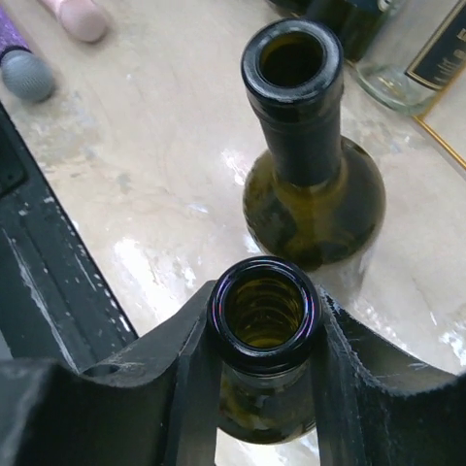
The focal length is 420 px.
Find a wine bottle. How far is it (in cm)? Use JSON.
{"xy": [315, 189], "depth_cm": 17.7}
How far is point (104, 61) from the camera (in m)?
0.505
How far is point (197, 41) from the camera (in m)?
0.493
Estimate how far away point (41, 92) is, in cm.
48.6
